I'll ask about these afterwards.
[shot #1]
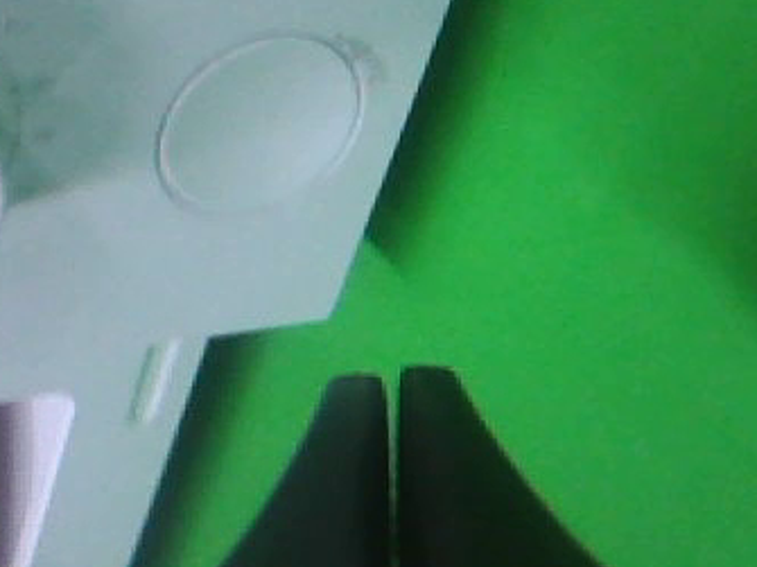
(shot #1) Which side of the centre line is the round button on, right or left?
Left
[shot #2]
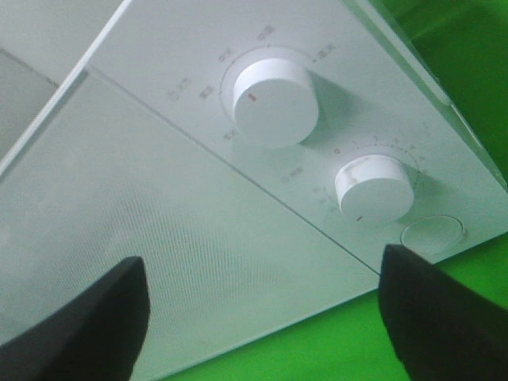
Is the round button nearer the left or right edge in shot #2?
Right
